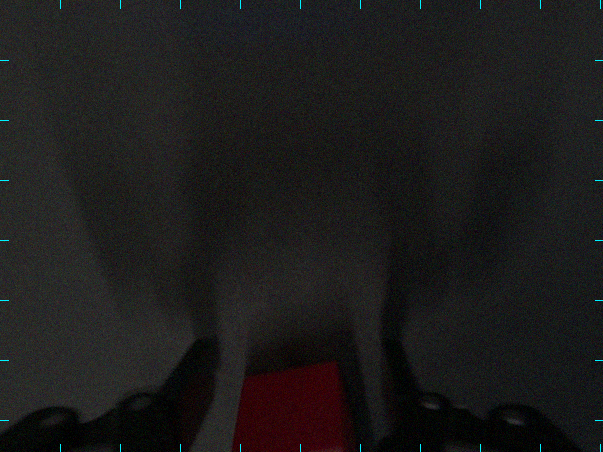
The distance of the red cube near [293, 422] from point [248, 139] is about 8.7 centimetres.
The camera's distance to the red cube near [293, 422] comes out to 13.5 centimetres.
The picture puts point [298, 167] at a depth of 13.1 centimetres.
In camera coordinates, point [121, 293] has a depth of 14.4 centimetres.
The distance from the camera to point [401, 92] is 12.4 centimetres.
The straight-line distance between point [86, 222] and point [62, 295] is 2.8 centimetres.
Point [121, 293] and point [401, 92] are 10.8 centimetres apart.
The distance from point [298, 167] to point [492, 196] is 6.4 centimetres.
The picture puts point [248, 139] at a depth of 12.7 centimetres.
